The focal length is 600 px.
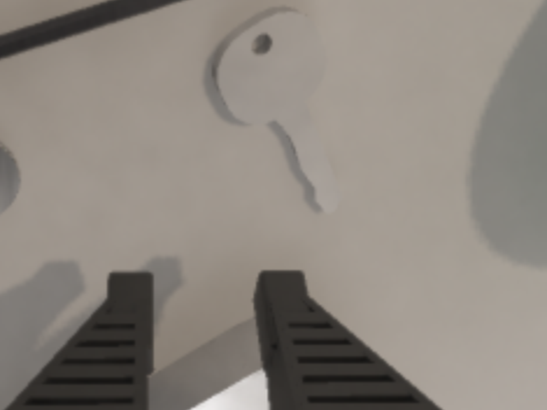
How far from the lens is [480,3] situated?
130 mm

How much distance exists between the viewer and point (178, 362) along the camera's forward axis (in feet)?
0.522

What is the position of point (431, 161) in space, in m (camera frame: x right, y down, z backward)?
(0.036, -0.010, -0.153)

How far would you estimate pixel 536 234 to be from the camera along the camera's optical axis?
0.191 meters

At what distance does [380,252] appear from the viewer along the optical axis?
0.167 metres

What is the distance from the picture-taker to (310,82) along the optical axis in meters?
0.120

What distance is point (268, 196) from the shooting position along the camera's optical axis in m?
0.137

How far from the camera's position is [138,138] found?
11.3 centimetres

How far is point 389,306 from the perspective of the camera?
0.184 m
